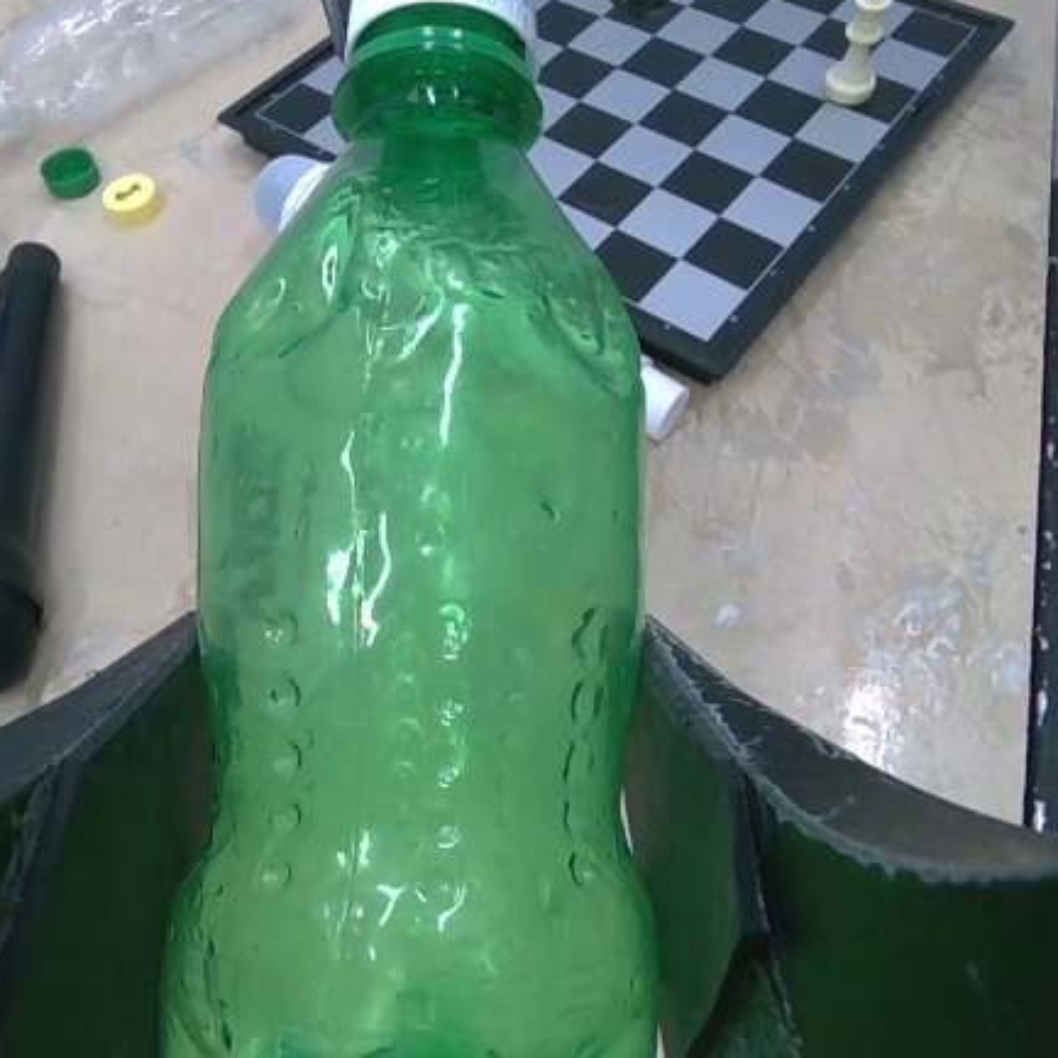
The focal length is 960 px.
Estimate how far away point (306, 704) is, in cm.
10.2
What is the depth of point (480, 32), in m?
0.14
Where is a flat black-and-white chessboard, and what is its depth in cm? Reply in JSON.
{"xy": [748, 133], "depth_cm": 48.5}
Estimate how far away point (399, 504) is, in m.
0.10
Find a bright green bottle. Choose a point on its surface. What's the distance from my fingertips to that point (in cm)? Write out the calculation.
Where the fingertips would meet: pixel (417, 636), depth ≈ 14.8 cm
Bright green bottle: pixel (409, 570), depth ≈ 10.3 cm
Ahead = object depth − fingertip depth = 10.3 − 14.8 = -4.5 cm
Right of the fingertips ≈ 0.2 cm
Down from the fingertips ≈ -1.5 cm
Straight-line distance = √(ahead² + right² + down²) = √((-4.5)² + 0.2² + (-1.5)²) = 4.7 cm
